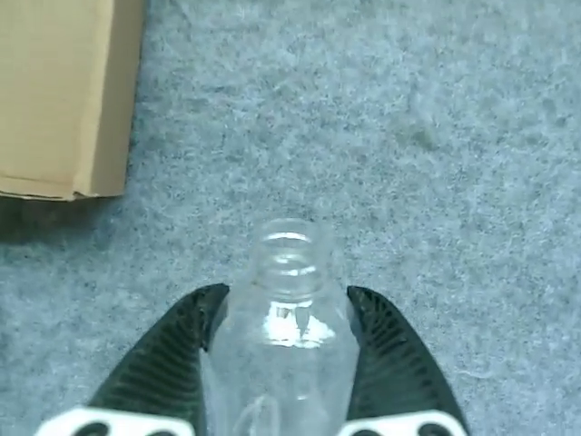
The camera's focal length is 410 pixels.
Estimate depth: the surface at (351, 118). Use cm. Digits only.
18
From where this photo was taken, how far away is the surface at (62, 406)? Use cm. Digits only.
18
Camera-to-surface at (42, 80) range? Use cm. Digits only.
17
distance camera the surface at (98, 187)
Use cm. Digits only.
14
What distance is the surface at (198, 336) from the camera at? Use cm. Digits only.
10
